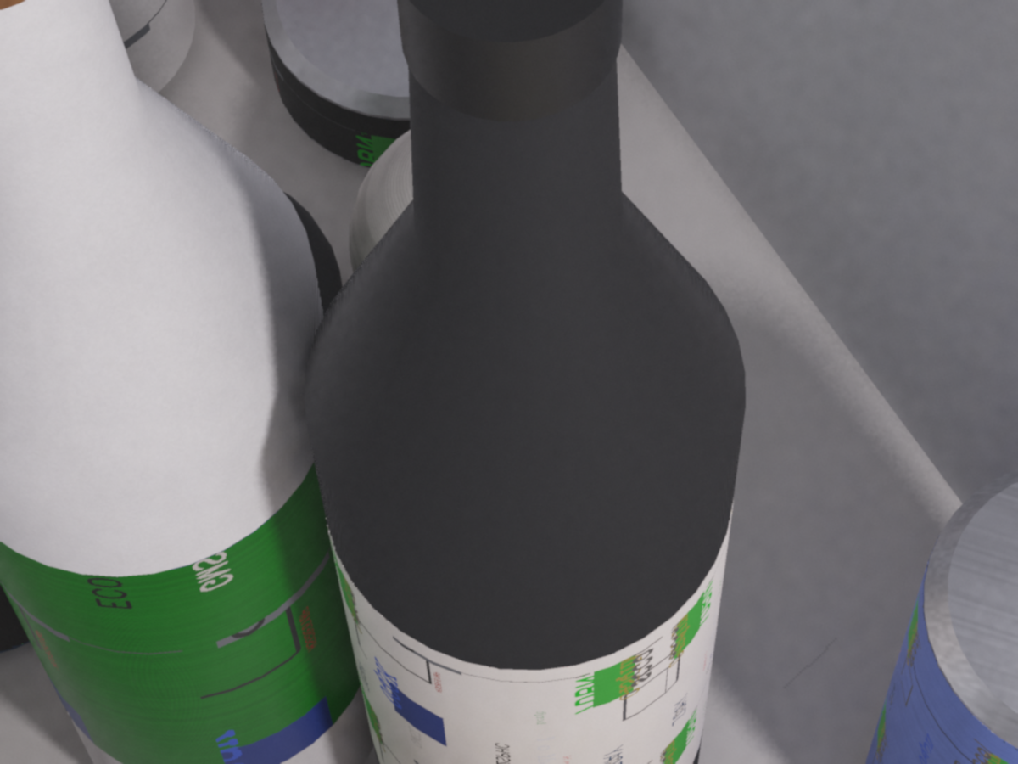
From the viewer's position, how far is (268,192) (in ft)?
1.348

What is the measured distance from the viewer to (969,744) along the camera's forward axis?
0.455m

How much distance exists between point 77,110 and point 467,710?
0.483ft

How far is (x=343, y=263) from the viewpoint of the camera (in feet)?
2.085

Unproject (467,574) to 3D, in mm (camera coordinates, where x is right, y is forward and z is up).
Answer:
(-7, 384, -32)

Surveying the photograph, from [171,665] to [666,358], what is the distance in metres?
0.143

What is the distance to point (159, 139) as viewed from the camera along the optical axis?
1.220 feet

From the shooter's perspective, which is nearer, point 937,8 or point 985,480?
point 937,8

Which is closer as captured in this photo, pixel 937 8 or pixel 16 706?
pixel 937 8

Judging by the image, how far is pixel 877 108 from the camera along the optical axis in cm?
53.4

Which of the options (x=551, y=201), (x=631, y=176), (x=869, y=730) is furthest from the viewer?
(x=631, y=176)

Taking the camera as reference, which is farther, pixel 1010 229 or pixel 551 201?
pixel 1010 229

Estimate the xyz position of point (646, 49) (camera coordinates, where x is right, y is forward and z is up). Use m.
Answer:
(0.038, 0.653, 0.093)

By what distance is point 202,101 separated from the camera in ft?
2.176

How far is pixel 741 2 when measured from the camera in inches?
22.72

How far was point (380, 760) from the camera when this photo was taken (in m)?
0.519

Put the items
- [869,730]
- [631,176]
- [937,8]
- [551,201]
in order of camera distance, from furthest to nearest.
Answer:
[631,176] > [869,730] > [937,8] > [551,201]

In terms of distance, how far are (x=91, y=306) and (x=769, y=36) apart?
0.248 m

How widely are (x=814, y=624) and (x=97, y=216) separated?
271mm

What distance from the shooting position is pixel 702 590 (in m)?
0.427

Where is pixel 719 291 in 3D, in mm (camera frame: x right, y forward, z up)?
(57, 628, 24)

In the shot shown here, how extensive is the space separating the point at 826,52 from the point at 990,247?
0.065 meters

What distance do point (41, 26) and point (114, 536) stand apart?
11.3cm
